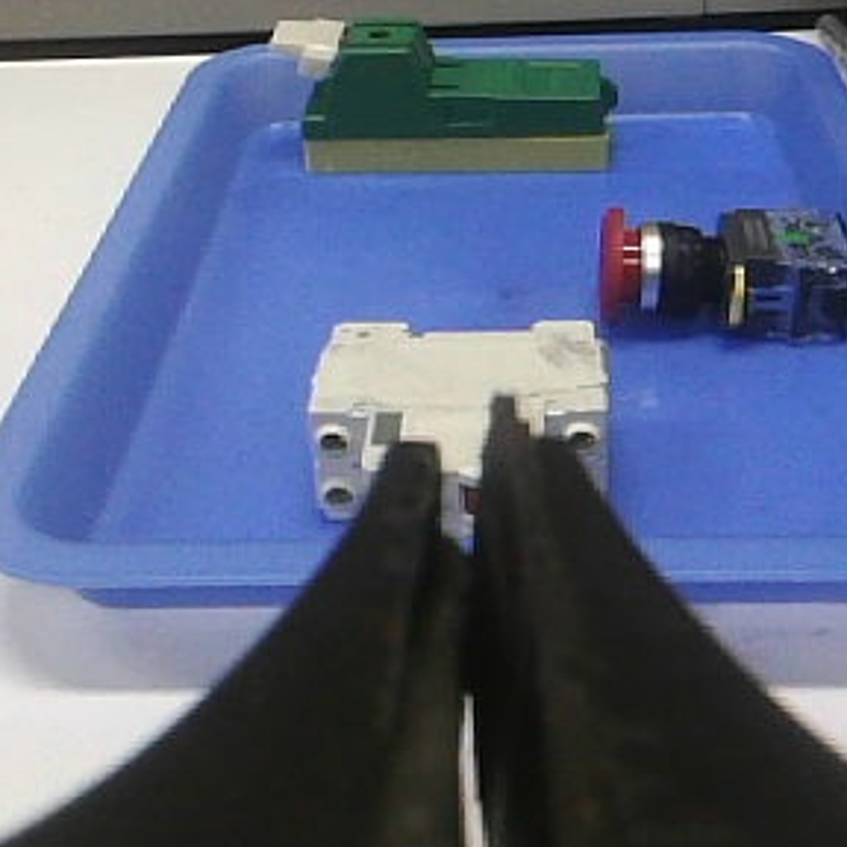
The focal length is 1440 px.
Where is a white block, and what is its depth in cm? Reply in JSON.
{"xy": [454, 410], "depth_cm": 36.6}
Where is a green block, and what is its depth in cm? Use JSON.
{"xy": [442, 110], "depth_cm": 54.8}
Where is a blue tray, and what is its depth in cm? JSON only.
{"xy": [127, 310], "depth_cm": 44.3}
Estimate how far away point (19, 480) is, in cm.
36.0
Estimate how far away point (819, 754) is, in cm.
7.5
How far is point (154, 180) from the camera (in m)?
0.50
